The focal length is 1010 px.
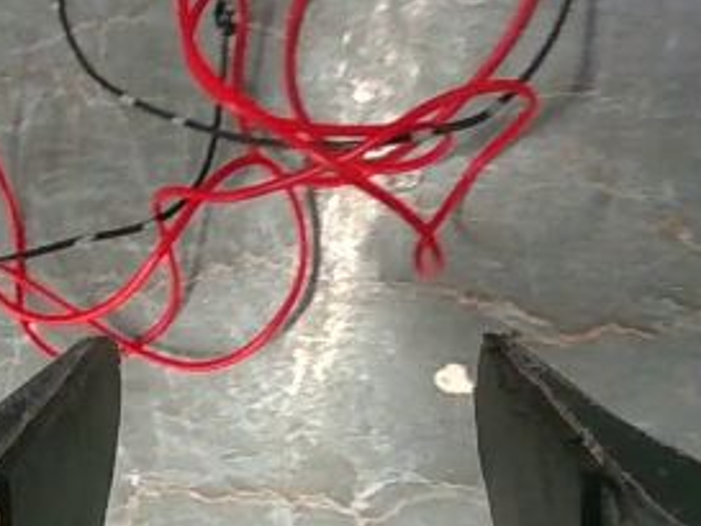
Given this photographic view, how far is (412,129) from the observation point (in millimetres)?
180

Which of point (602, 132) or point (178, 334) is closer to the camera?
point (602, 132)

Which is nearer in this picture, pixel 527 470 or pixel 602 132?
pixel 527 470

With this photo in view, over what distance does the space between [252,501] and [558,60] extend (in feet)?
0.358

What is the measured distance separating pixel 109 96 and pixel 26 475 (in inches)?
4.86

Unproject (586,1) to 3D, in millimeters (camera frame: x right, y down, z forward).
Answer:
(40, -44, 171)

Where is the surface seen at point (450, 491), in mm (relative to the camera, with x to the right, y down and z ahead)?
(19, 44, 196)

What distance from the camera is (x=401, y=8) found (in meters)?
0.182

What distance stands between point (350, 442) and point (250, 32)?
8.3 cm

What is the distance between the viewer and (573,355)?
0.600ft

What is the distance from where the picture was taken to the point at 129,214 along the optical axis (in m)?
0.210

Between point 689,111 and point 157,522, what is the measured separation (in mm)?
140

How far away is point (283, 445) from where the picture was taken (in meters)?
0.207

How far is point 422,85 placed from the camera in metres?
0.183

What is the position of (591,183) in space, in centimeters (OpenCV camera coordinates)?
(4.2, -1.4, 17.6)

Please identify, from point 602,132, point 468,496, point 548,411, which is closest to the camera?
point 548,411

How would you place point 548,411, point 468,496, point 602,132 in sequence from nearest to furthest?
point 548,411
point 602,132
point 468,496

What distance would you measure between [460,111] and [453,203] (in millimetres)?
17

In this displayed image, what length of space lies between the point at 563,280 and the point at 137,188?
0.293 ft

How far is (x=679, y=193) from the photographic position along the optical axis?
171mm

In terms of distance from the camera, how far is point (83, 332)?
0.220 metres

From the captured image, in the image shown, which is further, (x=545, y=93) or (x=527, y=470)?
(x=545, y=93)

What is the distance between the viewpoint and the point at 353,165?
0.613ft
